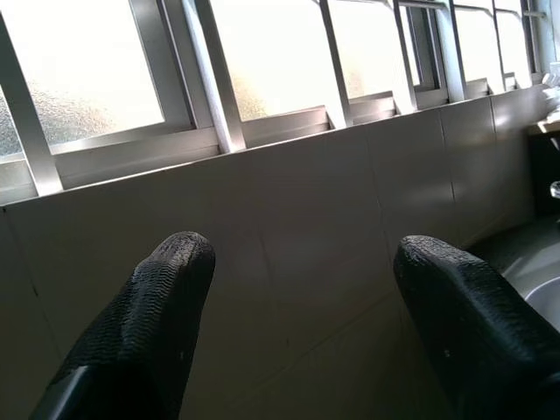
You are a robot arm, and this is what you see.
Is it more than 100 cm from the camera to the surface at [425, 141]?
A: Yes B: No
B: No
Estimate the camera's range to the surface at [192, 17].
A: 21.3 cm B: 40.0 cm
B: 40.0 cm
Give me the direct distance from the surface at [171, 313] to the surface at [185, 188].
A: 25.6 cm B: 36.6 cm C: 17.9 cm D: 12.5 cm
A: 25.6 cm
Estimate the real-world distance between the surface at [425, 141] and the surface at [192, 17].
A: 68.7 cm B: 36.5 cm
B: 36.5 cm
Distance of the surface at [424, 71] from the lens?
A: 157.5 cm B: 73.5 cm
B: 73.5 cm
